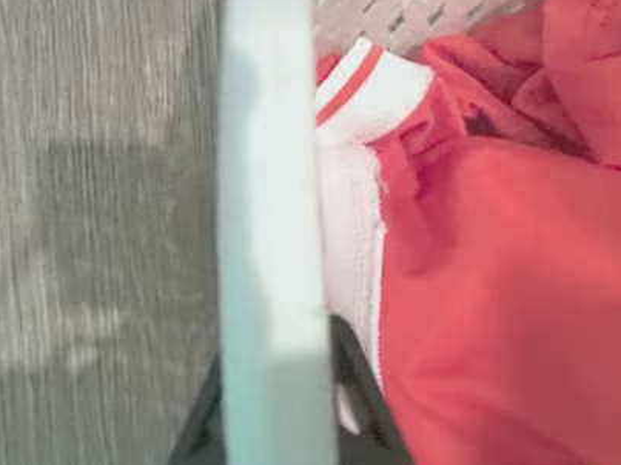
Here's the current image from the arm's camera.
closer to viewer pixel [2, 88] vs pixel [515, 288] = Pixel [515, 288]
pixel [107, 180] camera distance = 23.3 cm
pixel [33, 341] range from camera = 22.4 cm
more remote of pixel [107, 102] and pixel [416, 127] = Pixel [107, 102]
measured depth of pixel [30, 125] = 23.0 cm
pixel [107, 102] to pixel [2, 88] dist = 3.1 cm
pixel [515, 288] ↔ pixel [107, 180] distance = 12.5 cm
